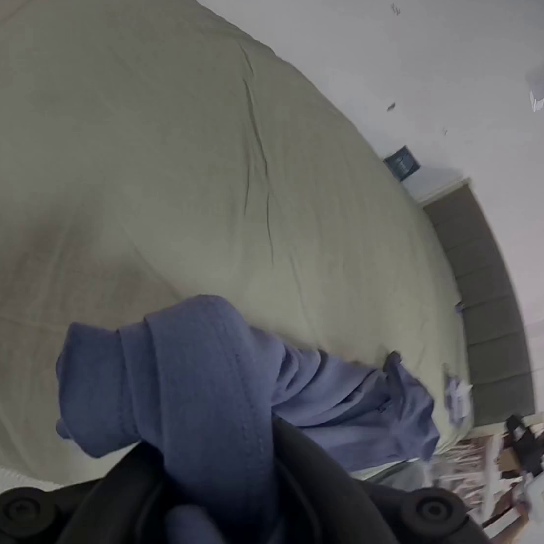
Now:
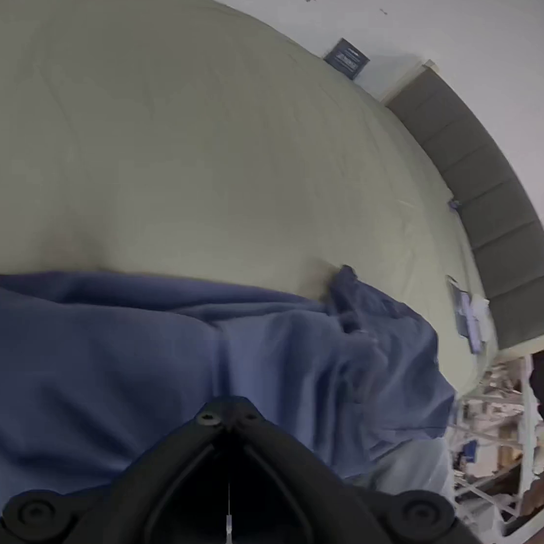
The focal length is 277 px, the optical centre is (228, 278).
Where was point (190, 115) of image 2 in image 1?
[333, 247]
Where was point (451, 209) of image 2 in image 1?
[457, 311]
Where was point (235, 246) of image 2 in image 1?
[351, 336]
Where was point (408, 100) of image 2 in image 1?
[442, 210]
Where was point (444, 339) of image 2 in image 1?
[436, 406]
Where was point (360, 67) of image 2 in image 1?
[411, 172]
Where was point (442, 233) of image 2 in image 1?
[446, 330]
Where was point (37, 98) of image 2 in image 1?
[268, 217]
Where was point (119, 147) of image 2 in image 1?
[311, 269]
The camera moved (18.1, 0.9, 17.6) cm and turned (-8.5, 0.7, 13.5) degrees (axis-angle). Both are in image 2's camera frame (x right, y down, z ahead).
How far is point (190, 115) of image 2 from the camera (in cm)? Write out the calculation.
Match in image 1: (333, 247)
Lens distortion: too large to triangulate
Depth by eye ≈ 24.2 cm
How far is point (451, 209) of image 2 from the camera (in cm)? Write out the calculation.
Match in image 1: (457, 311)
Lens distortion: too large to triangulate
Depth by eye ≈ 71.1 cm
